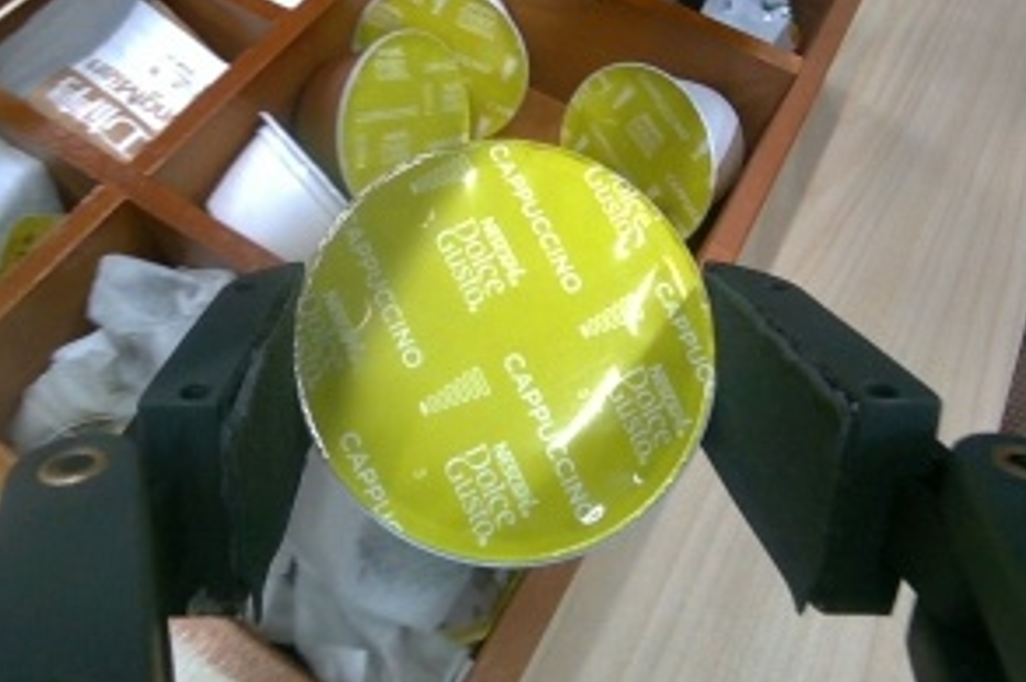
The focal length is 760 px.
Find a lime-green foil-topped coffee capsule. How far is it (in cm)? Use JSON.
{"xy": [505, 330], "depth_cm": 8.6}
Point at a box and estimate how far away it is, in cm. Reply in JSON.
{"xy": [593, 19], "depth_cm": 22.7}
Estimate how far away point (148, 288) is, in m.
0.175
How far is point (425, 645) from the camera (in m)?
0.149
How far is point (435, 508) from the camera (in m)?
0.084
